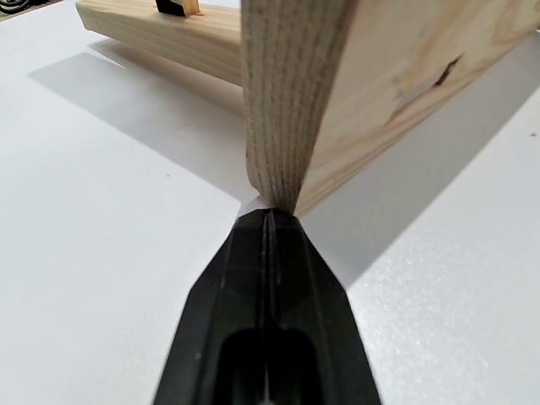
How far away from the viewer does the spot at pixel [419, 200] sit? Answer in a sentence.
Along the camera's viewing axis, the spot at pixel [419, 200] is 10.7 cm out.
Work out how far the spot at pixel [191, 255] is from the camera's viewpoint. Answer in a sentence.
In this image, the depth of the spot at pixel [191, 255] is roughly 9.4 cm.
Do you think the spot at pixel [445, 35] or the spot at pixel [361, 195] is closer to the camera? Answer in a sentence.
Out of the spot at pixel [445, 35] and the spot at pixel [361, 195], closest to the camera is the spot at pixel [445, 35].
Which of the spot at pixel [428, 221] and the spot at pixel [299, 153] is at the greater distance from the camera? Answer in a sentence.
As for the spot at pixel [428, 221] and the spot at pixel [299, 153], the farther away is the spot at pixel [428, 221].
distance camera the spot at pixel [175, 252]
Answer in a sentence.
Relative to the camera, the spot at pixel [175, 252] sits at a depth of 9.5 cm.
